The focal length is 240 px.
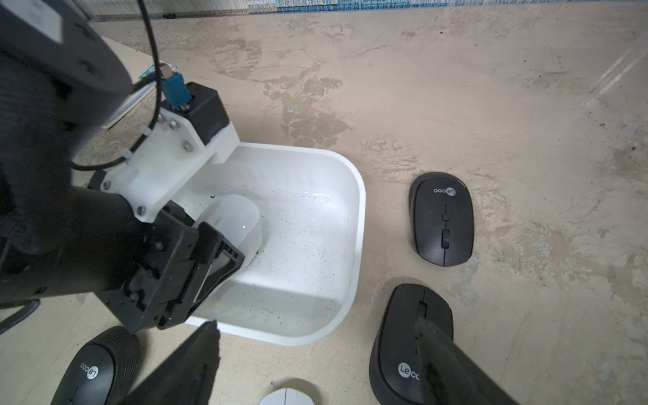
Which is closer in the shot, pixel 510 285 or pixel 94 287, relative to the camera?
pixel 94 287

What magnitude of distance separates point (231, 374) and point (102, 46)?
0.256 m

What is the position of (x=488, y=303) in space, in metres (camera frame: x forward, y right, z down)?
(0.233, 0.157, 0.090)

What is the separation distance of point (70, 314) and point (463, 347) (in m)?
0.428

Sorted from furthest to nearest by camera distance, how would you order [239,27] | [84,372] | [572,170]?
[239,27], [572,170], [84,372]

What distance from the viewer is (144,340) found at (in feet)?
0.821

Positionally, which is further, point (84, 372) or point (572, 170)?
point (572, 170)

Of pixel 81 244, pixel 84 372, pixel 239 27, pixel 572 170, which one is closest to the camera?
pixel 81 244

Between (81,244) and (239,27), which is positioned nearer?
(81,244)

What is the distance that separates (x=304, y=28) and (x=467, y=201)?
0.423m

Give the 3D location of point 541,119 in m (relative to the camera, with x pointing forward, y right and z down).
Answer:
(0.316, 0.281, -0.100)

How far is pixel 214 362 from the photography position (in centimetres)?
9.1

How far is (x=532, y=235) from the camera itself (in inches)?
10.06

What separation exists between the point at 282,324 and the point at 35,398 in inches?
10.44

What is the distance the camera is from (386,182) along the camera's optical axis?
0.300 metres

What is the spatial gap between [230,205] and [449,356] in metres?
0.253

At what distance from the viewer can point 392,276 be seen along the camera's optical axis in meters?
0.252

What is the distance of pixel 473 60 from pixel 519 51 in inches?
2.73

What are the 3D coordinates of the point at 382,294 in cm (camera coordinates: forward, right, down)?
(24.6, 6.0, 8.8)

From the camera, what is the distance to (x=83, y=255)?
11.7cm

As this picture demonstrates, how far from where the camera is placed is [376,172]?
307 mm

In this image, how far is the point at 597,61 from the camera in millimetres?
349

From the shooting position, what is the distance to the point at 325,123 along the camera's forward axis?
352 millimetres
